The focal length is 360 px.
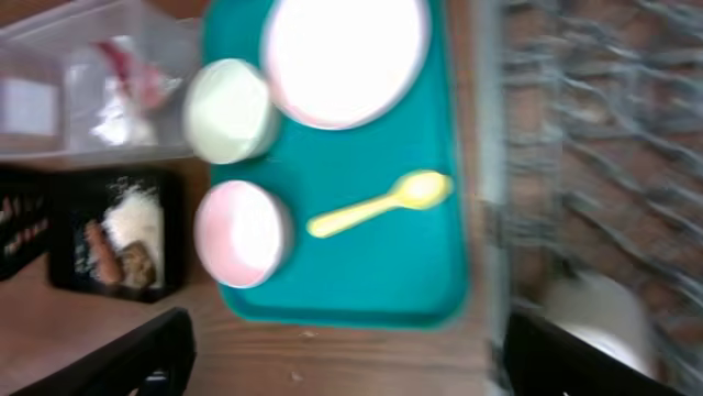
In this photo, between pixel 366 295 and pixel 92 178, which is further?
pixel 92 178

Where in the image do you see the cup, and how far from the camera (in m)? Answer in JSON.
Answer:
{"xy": [594, 319], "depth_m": 0.218}

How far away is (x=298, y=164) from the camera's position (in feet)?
1.382

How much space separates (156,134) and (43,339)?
0.488m

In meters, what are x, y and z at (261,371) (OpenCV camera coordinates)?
(-0.109, 0.221, 0.449)

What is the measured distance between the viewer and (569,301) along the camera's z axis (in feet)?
0.812

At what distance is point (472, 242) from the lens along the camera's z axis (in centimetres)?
33.9

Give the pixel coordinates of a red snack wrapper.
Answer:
[133,66]

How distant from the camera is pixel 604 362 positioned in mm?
65

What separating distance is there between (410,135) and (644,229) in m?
0.212

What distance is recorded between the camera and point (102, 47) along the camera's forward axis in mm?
510

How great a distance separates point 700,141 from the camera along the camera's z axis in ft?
0.873

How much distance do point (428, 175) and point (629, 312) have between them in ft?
0.611

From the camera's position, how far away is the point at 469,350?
1.127ft

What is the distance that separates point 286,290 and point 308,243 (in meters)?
0.066

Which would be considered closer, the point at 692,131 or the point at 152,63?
the point at 692,131

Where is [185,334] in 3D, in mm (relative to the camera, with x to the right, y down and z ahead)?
(-42, 36, 92)

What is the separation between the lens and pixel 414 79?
36.3 centimetres

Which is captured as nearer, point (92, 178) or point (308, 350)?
point (308, 350)
